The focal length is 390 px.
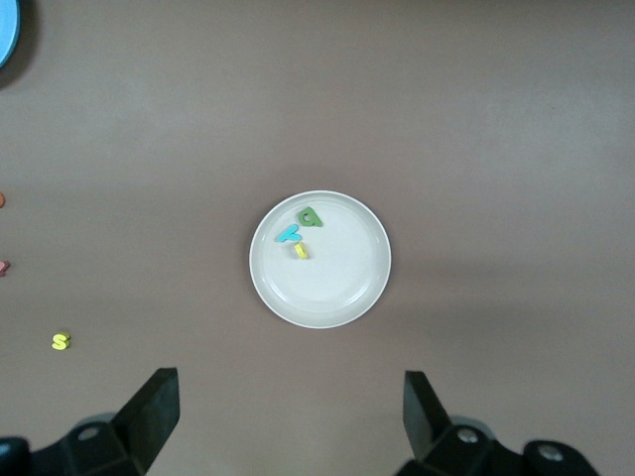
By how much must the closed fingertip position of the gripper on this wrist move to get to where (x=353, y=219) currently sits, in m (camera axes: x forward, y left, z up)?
(0.380, -0.058, 0.088)

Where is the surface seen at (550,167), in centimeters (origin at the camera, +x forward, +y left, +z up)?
(54.6, -33.0, 10.4)

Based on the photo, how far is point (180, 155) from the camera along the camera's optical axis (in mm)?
531

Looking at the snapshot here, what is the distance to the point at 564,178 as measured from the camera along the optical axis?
54.9 centimetres

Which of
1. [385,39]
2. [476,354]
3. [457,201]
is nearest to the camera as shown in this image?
[385,39]

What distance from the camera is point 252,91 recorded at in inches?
20.42

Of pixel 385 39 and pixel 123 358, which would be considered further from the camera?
pixel 123 358

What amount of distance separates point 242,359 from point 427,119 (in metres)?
0.44

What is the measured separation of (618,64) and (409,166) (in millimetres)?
317

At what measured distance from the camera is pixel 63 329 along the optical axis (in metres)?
0.57

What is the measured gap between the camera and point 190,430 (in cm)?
60.6

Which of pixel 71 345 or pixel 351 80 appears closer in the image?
pixel 351 80

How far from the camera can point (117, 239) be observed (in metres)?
0.55

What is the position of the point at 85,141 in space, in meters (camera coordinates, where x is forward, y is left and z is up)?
(0.524, 0.323, 0.136)

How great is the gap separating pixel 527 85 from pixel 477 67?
0.245ft

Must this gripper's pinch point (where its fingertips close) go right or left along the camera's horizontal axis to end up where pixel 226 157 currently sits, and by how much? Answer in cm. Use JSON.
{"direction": "left", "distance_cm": 11.9}

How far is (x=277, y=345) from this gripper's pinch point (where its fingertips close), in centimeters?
43.5

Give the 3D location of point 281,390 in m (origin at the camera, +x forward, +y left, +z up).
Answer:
(0.597, 0.060, -0.235)

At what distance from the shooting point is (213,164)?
0.53 metres

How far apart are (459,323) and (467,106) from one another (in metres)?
0.32

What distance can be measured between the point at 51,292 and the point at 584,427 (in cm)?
85.8

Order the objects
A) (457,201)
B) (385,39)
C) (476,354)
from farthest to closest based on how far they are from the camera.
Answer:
(476,354) → (457,201) → (385,39)

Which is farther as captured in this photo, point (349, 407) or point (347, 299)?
point (349, 407)

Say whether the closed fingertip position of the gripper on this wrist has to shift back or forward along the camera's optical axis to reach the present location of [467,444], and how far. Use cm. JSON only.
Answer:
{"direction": "back", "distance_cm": 6.4}

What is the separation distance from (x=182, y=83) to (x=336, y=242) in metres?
0.30

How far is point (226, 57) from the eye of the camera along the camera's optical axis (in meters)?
0.51

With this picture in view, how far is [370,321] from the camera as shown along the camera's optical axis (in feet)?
1.90
